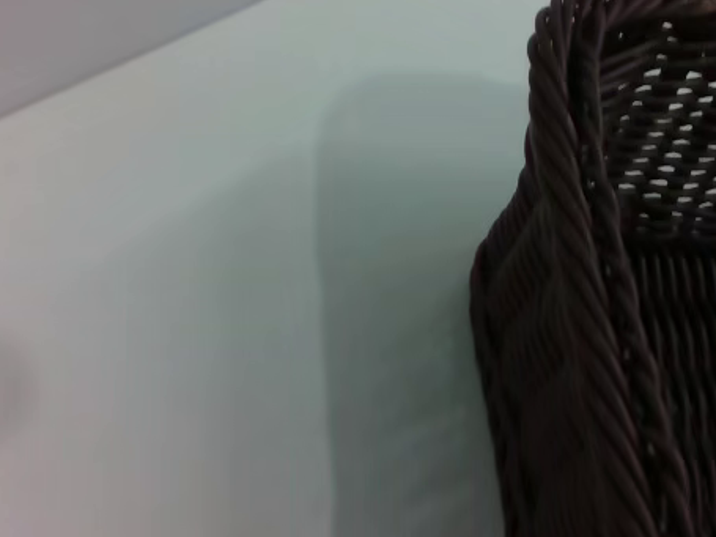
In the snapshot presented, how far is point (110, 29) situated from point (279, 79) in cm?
6.0

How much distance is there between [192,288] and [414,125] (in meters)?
0.103

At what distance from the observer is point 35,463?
0.796 feet

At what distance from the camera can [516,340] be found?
0.863 ft

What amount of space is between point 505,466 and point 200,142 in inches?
5.32

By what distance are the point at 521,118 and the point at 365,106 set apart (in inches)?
2.41

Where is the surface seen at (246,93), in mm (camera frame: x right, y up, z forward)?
(-37, 58, 315)

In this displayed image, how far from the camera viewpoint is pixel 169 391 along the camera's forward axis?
262 millimetres

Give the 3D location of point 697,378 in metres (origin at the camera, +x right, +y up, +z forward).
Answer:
(0.109, -0.035, 0.309)

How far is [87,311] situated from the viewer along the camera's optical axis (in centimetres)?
26.5

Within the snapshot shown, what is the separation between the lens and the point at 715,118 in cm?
28.6

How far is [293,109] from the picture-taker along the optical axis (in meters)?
0.319

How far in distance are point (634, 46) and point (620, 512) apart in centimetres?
13.1

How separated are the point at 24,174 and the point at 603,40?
16.4cm

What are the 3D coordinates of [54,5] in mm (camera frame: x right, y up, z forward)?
(-82, 71, 258)

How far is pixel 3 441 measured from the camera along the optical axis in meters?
0.243

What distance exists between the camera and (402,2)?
0.358 meters

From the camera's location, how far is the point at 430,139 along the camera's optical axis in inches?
13.07
